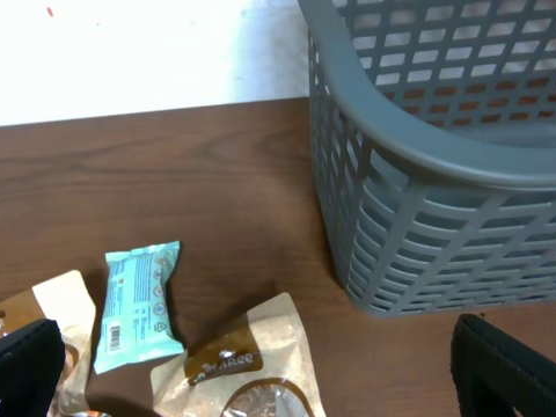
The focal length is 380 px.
<question>Numbering the items starting from the image's left edge, which gets number 1, the teal packet at [136, 341] or the brown snack pouch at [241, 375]?</question>
<answer>the teal packet</answer>
<question>A point one quarter of the way from the teal packet at [136, 341] toward the brown snack pouch lies on which side of the teal packet at [136, 341], left or right?</question>
<answer>right</answer>
